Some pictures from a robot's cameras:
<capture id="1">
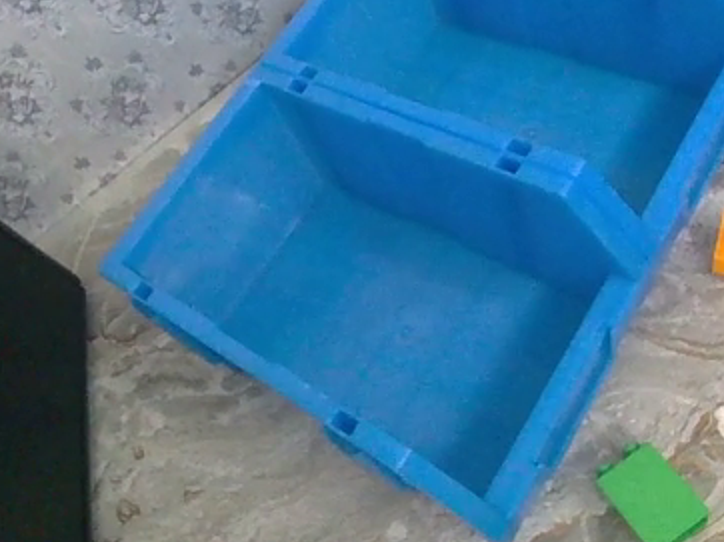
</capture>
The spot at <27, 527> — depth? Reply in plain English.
The camera is 415 mm from the spot at <27, 527>.

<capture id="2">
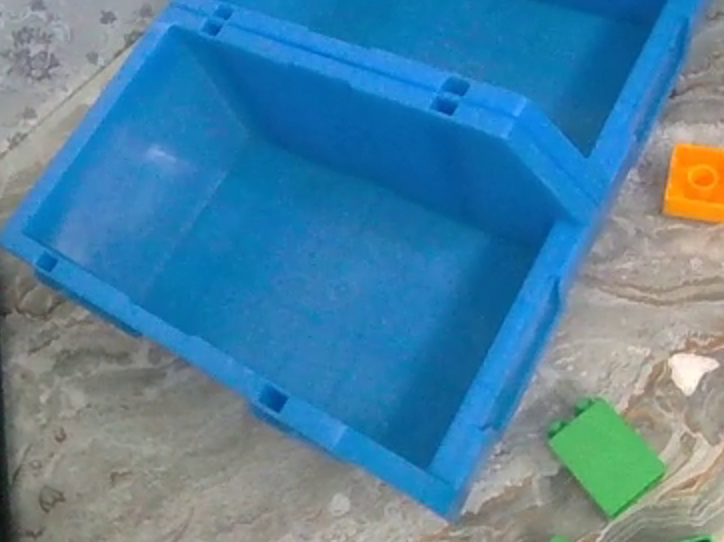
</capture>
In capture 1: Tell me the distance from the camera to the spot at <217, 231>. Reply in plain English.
473 mm or so.

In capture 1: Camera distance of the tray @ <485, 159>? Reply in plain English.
Estimated at 379 mm.

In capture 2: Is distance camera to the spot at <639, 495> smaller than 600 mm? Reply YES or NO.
YES

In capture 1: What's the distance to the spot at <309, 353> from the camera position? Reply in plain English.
Close to 487 mm.

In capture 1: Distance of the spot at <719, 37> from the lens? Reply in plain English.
About 428 mm.

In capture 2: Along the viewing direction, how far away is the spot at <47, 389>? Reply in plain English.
Roughly 468 mm.

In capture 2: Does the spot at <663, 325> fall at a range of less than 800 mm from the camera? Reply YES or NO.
YES

